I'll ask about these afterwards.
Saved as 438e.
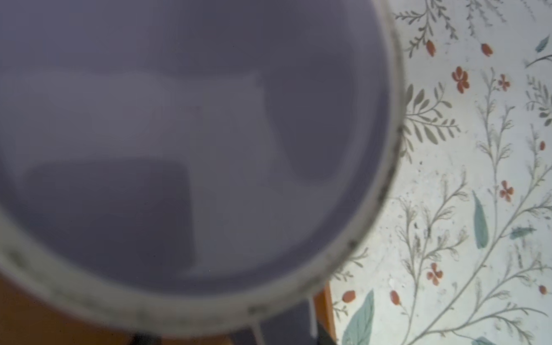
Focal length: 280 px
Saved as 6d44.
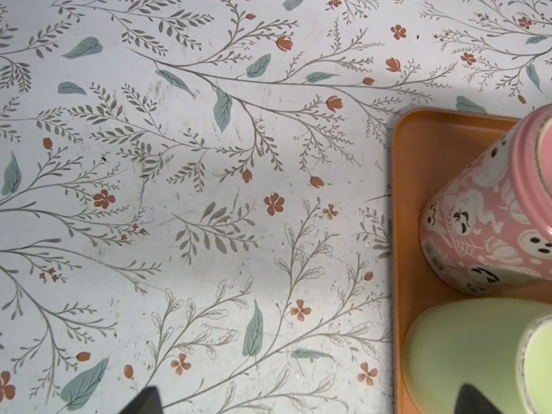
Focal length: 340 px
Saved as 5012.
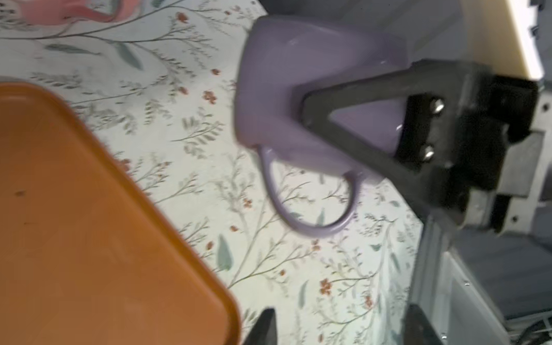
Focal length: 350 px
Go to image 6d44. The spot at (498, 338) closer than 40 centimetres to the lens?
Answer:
Yep.
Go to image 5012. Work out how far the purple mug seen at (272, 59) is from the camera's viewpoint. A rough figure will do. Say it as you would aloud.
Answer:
Seventeen centimetres.
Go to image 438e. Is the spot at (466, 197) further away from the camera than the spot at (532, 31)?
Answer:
Nope.
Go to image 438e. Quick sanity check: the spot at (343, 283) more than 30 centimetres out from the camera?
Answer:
Nope.
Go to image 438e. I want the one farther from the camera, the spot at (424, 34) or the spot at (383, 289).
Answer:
The spot at (424, 34).
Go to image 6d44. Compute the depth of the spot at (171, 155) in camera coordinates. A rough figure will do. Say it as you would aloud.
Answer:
Twenty-nine centimetres.
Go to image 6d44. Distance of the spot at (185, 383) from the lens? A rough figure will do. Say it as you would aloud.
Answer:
Twenty-three centimetres.
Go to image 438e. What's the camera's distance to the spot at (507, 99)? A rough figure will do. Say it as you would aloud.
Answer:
Twenty-four centimetres.
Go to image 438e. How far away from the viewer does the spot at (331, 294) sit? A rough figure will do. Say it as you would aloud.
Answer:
Fifteen centimetres.
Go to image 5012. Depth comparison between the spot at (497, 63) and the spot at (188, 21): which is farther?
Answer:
The spot at (188, 21).
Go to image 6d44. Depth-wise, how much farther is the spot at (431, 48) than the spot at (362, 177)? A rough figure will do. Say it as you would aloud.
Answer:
Five centimetres.
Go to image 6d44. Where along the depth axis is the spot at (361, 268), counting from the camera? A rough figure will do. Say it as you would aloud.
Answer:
Twenty-six centimetres.
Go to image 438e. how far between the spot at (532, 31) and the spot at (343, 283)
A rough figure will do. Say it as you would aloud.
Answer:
Twenty-six centimetres.
